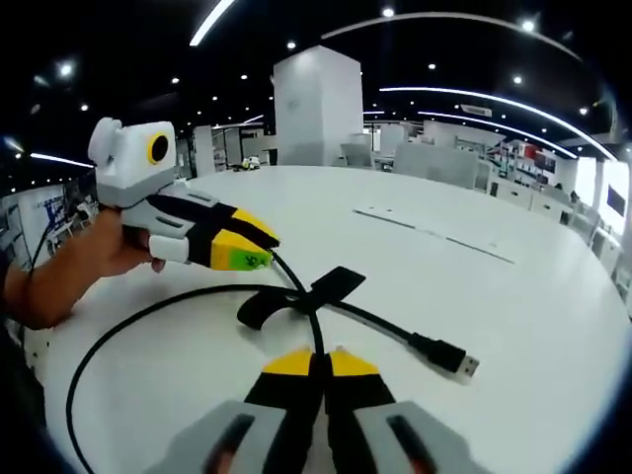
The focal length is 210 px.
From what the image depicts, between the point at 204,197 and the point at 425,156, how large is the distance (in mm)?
1005

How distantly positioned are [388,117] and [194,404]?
23.450ft

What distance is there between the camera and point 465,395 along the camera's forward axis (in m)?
0.08

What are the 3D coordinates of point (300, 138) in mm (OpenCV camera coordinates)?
(-256, -1648, 2712)

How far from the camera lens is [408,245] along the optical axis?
25.9cm

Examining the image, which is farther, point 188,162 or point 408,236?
point 188,162

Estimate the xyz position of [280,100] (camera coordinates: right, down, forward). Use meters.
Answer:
(-0.586, -2.379, 2.595)

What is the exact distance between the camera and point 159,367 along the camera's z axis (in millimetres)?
103

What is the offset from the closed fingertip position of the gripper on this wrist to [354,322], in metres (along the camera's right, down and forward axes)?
(0.016, -0.001, 0.024)

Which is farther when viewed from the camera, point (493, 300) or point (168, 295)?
point (168, 295)

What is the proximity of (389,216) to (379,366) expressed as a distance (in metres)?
0.29

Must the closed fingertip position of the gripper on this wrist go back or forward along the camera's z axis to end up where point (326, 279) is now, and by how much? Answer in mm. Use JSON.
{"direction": "forward", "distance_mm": 72}

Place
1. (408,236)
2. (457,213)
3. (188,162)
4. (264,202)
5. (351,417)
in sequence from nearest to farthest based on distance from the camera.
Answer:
(351,417)
(408,236)
(457,213)
(264,202)
(188,162)

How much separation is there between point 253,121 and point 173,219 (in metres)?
7.30

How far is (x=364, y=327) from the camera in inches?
5.74

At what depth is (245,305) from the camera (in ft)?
0.44

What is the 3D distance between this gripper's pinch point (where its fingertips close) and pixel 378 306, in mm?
55

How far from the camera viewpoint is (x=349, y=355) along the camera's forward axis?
99mm

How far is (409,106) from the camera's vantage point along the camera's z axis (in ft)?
15.72

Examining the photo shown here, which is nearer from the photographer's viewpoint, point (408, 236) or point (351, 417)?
point (351, 417)

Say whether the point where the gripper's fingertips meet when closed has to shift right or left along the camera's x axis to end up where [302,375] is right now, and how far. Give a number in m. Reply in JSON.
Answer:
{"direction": "left", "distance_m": 0.018}

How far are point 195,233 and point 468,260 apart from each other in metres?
0.29

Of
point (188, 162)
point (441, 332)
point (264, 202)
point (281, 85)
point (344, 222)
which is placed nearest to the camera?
point (441, 332)

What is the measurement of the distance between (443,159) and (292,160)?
8.587ft

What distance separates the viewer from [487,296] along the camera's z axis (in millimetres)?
156

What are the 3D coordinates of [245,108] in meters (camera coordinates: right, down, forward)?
(-2.136, -4.205, 4.753)

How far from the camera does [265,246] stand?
7.01 inches
